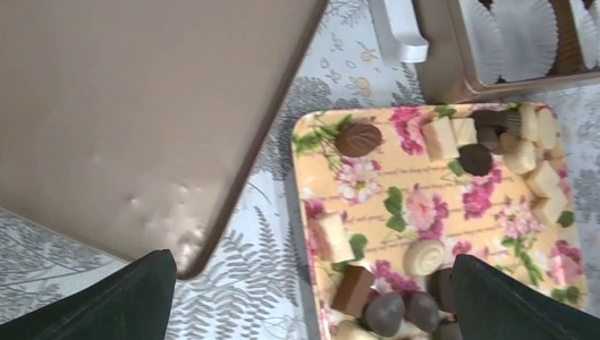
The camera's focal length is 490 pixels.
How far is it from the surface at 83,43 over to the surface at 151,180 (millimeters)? Approximately 94 millimeters.
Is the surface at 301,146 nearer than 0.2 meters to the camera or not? Nope
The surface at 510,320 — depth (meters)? That's 0.100 meters.
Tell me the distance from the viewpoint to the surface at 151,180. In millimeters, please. About 318 millimeters.
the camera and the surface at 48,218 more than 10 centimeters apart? Yep
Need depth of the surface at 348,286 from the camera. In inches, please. I'd say 13.8 inches.
